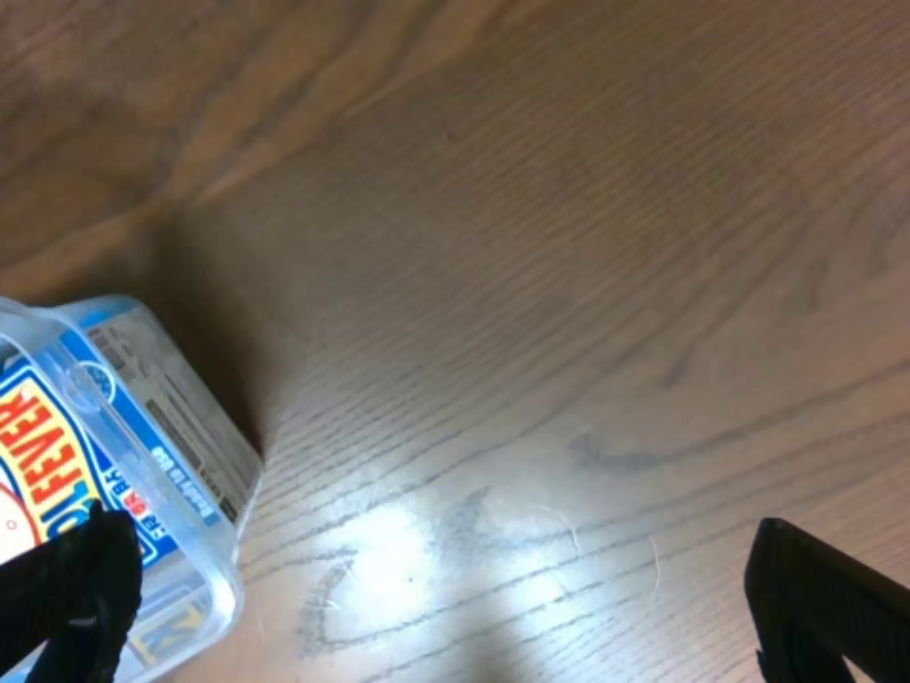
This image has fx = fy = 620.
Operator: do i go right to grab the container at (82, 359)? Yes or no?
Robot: No
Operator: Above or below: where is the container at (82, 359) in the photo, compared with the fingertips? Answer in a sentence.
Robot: The container at (82, 359) appears above the fingertips in the photo.
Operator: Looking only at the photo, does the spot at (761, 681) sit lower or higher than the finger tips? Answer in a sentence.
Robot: The spot at (761, 681) is lower in the photo.
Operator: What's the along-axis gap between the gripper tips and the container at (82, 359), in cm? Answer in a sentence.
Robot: Projected onto the approach axis, the distance from the fingertips to the container at (82, 359) comes to 10.6 centimetres.
